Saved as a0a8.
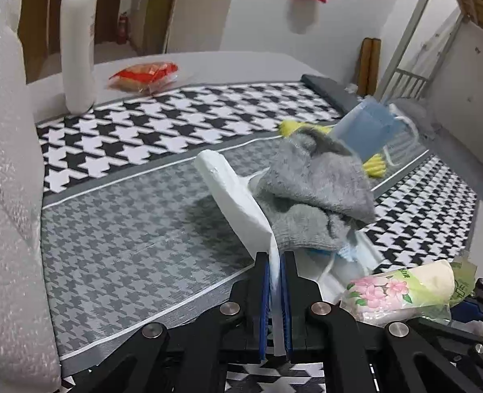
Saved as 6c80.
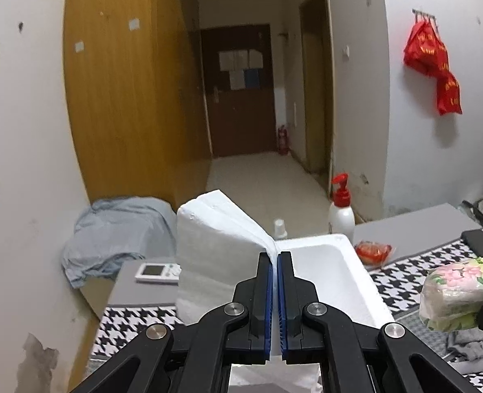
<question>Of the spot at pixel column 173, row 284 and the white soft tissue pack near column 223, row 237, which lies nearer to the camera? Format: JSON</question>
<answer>{"value": "white soft tissue pack near column 223, row 237"}</answer>
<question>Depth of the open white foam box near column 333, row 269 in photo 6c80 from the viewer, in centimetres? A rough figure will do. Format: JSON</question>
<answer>{"value_cm": 27}</answer>
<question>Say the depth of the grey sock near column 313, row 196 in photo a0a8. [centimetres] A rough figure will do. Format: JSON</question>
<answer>{"value_cm": 15}</answer>
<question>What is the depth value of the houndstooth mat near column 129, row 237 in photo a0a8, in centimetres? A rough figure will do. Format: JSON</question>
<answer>{"value_cm": 15}</answer>
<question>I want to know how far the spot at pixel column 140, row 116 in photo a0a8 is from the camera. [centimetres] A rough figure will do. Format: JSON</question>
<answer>{"value_cm": 24}</answer>
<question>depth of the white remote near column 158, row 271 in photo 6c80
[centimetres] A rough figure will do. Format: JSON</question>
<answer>{"value_cm": 49}</answer>
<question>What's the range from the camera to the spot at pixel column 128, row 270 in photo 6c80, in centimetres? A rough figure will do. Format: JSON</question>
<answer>{"value_cm": 53}</answer>
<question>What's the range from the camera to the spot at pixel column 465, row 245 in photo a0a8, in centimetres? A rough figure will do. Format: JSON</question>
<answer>{"value_cm": 20}</answer>
